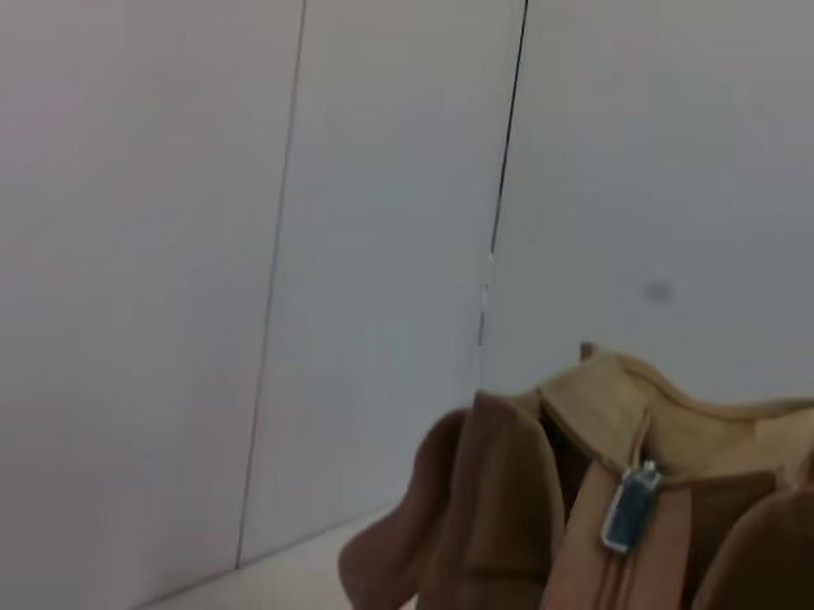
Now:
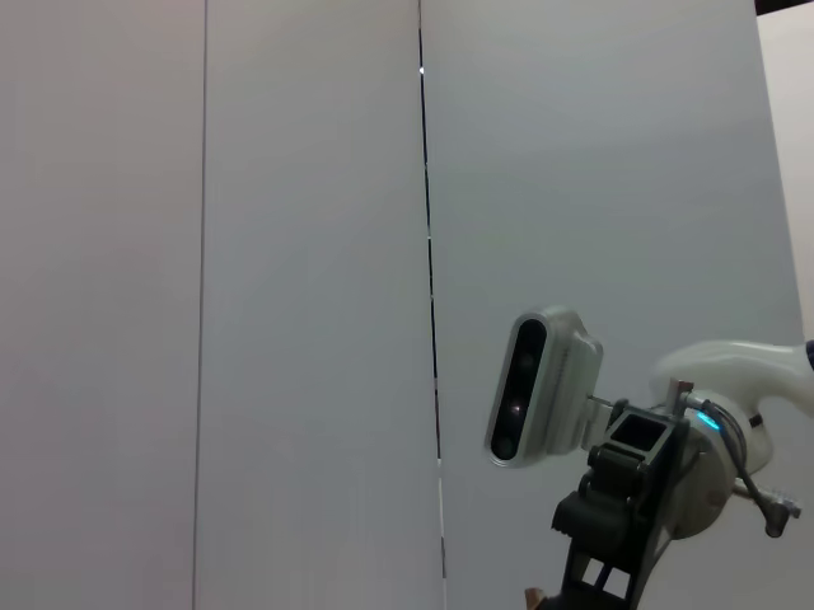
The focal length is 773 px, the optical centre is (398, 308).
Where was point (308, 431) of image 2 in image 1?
[381, 188]
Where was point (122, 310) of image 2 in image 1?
[227, 29]
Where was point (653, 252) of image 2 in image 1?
[762, 58]
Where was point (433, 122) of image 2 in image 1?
out of view
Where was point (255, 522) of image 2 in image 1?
[325, 263]
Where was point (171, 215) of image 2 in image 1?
out of view
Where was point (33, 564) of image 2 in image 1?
[137, 257]
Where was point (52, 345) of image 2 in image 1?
[163, 51]
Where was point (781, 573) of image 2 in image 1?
[803, 390]
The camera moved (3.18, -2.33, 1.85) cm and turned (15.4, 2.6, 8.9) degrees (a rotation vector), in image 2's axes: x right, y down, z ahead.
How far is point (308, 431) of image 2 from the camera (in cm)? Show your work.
Match in image 1: (381, 188)
Lens distortion: small
Corrected for the turn = (381, 188) rotated by (-15.4, -2.6, -8.9) degrees = (344, 403)
Parallax in x = 344 - 308 = 36 px
Pixels from centre = 344 - 398 = -54 px
Depth = (focal length * move right - pixels from centre * move ahead) / parallax = (773 * 3.18 - (-54) * 1.85) / 36 = (2458.14 - (-99.9)) / 36 = 2558.04 / 36 = 71.1 cm
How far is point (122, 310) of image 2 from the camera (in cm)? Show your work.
Match in image 1: (227, 29)
Lens distortion: small
Corrected for the turn = (227, 29) rotated by (-15.4, -2.6, -8.9) degrees = (176, 276)
Parallax in x = 176 - 122 = 54 px
Pixels from centre = 176 - 398 = -222 px
Depth = (focal length * move right - pixels from centre * move ahead) / parallax = (773 * 3.18 - (-222) * 1.85) / 54 = (2458.14 - (-410.7)) / 54 = 2868.84 / 54 = 53.1 cm
